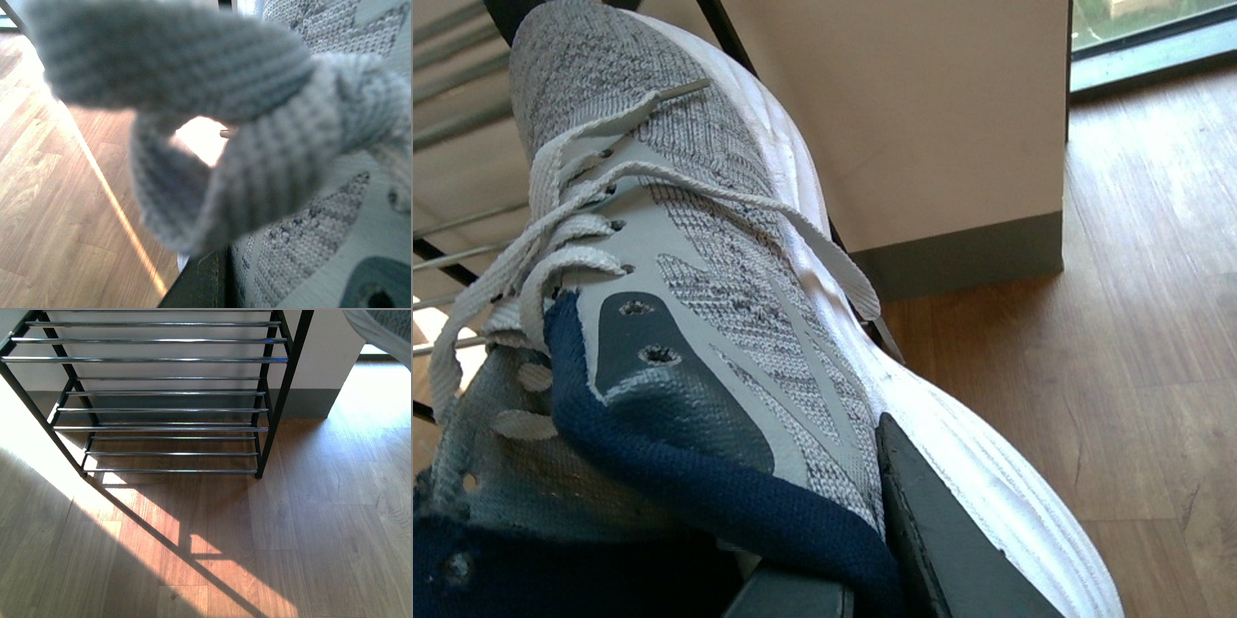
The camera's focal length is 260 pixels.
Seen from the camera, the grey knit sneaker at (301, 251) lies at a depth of 0.066 meters.
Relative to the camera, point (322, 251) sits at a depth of 0.063 meters.
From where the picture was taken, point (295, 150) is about 0.058 meters away.
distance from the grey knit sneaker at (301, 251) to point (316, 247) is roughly 0.004 meters
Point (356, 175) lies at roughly 0.059 meters from the camera.
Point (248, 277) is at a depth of 0.070 meters.
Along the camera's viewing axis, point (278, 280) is 0.067 meters out.
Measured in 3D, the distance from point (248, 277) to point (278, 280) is 0.008 meters.
